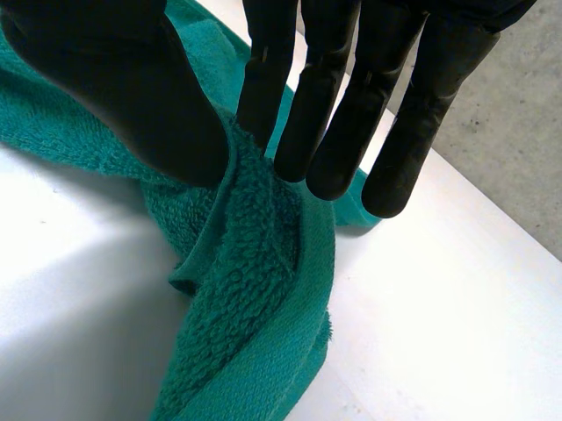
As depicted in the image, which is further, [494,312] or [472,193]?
[472,193]

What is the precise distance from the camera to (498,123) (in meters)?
0.559

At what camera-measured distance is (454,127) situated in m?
0.598

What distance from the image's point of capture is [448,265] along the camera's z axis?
332 mm

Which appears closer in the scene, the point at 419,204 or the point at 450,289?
the point at 450,289

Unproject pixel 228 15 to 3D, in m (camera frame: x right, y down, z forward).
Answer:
(-0.079, -0.310, 0.553)

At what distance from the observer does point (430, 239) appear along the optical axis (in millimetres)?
350

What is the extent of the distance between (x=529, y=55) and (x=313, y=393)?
23.36 inches

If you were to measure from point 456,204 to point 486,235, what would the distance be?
5.4 cm

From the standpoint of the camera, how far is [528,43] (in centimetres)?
51.5

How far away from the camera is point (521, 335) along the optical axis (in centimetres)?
30.7

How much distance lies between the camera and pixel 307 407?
0.555 ft

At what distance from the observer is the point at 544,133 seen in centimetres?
52.7

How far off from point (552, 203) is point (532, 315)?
0.285 m

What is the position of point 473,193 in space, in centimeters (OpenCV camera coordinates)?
(31.9, -2.3, 56.1)

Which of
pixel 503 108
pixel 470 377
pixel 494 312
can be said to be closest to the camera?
pixel 470 377

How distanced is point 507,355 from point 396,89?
49.7cm

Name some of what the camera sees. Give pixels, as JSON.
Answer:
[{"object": "towel", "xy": [246, 299]}]
